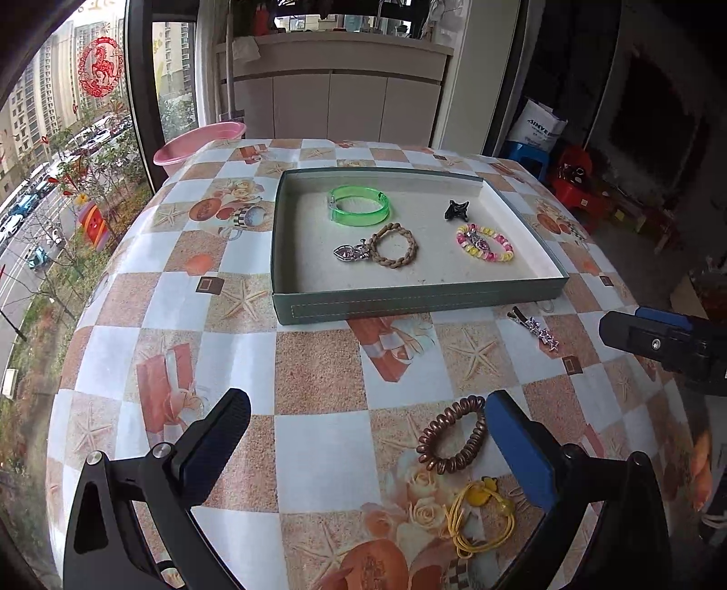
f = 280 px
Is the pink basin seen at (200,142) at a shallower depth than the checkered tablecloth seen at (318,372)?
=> no
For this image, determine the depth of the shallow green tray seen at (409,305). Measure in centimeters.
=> 22.1 cm
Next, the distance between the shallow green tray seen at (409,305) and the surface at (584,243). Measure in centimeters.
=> 36.9 cm
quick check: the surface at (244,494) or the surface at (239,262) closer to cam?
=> the surface at (244,494)
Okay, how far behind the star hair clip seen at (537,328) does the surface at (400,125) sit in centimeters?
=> 104.7 cm
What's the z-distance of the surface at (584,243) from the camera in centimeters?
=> 35.3 cm
